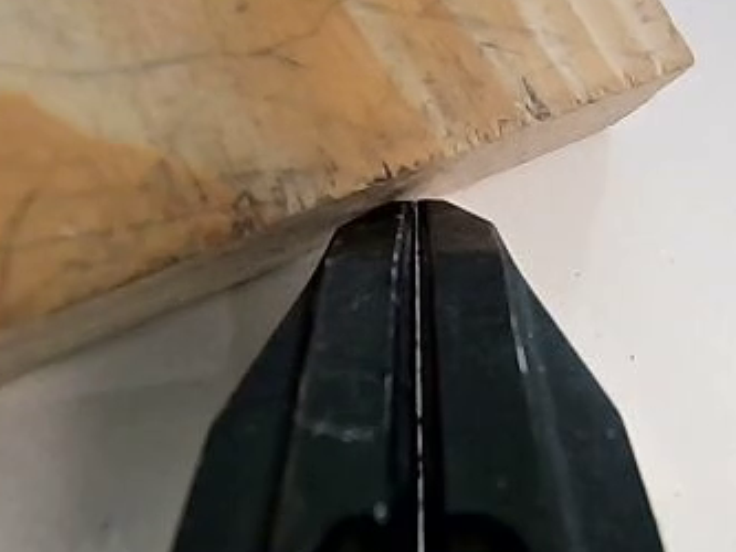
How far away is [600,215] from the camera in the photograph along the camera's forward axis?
0.11m

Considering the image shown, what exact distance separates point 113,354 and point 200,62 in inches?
1.44

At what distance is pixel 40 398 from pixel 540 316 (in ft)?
0.19

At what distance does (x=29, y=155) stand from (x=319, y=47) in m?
0.03

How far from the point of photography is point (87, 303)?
0.06 m

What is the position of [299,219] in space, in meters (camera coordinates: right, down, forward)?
(-0.007, -0.006, 0.072)

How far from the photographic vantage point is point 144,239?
0.07m

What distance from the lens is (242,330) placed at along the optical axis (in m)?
0.09

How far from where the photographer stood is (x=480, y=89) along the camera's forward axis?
8.6 cm

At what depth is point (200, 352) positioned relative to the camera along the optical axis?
0.09 meters

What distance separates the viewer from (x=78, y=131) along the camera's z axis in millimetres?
65

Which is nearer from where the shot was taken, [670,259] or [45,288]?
[45,288]

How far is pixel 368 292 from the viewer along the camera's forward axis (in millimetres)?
70

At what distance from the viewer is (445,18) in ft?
0.28

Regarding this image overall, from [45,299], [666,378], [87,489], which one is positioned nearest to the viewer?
[45,299]

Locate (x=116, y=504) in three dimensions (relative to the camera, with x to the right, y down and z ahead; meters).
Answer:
(-0.028, 0.026, 0.082)

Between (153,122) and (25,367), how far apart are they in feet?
0.10

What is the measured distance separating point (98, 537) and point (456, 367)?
0.05 metres

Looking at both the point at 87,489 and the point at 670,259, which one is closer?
the point at 87,489

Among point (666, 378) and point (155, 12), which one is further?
point (666, 378)

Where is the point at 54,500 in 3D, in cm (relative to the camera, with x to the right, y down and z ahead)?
(-3.5, 2.5, 8.1)

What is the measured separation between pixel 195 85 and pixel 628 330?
3.10 inches

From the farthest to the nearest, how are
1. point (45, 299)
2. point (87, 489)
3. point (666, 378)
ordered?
point (666, 378)
point (87, 489)
point (45, 299)
